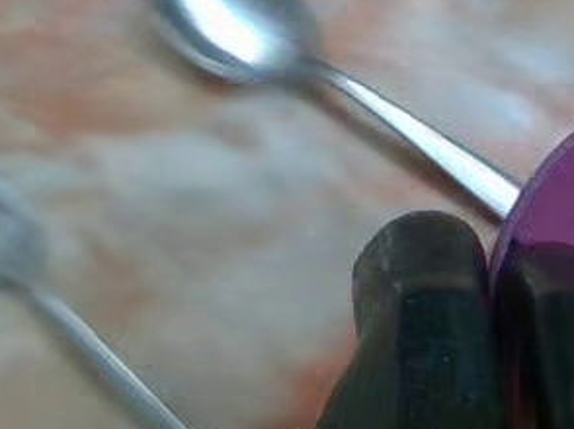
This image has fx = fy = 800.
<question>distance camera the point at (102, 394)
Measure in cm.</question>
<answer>20.9 centimetres</answer>
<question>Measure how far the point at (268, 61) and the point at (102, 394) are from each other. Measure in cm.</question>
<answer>10.0 centimetres</answer>
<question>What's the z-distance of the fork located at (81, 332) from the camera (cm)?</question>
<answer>21.9 centimetres</answer>
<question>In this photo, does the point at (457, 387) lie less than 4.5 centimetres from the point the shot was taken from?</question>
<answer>No</answer>
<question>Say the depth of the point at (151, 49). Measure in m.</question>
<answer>0.264 metres</answer>
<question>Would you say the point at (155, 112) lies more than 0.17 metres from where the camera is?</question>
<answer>Yes</answer>
